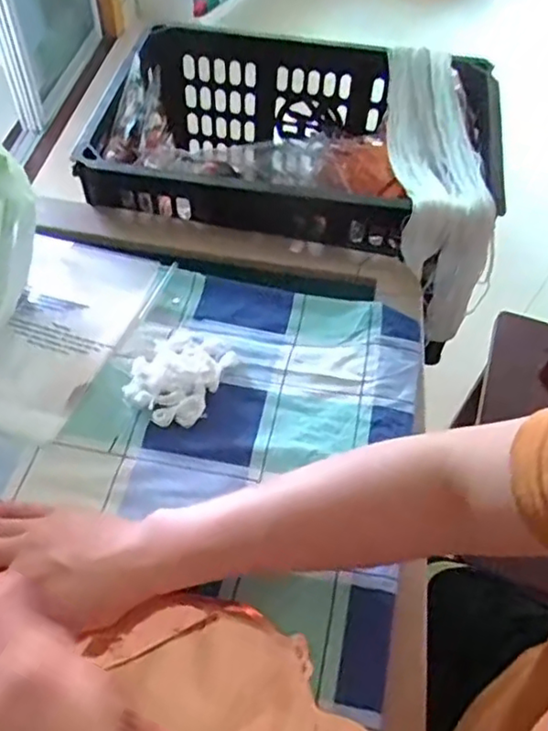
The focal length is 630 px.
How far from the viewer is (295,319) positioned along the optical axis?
1.946 ft

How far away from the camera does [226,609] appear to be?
426mm

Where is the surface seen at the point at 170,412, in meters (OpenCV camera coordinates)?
(-0.084, 0.038, 0.513)

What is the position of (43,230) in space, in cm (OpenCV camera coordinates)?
(-23.5, -13.8, 63.5)

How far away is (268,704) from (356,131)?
725 mm

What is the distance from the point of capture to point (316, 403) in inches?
21.07

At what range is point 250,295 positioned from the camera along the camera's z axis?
0.613m

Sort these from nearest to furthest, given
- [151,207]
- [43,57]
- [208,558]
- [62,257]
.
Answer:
[208,558], [62,257], [151,207], [43,57]

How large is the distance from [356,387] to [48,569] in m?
0.278

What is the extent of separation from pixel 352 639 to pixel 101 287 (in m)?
0.377

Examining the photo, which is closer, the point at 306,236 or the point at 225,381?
the point at 225,381

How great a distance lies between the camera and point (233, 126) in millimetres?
918

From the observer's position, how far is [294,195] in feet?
2.095

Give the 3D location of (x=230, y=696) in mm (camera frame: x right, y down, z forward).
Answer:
(-28, 207, 402)

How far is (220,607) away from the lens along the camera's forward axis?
42.6 centimetres

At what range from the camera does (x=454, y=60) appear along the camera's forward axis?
769 millimetres

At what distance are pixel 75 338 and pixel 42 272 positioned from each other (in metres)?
0.094

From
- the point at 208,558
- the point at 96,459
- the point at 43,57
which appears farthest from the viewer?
the point at 43,57

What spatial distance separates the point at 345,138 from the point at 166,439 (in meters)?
0.560

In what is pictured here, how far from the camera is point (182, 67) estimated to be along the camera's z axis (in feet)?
2.783

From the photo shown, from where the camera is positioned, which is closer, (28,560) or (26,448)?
(28,560)

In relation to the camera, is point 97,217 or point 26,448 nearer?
point 26,448

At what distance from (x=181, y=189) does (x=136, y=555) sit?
397 mm
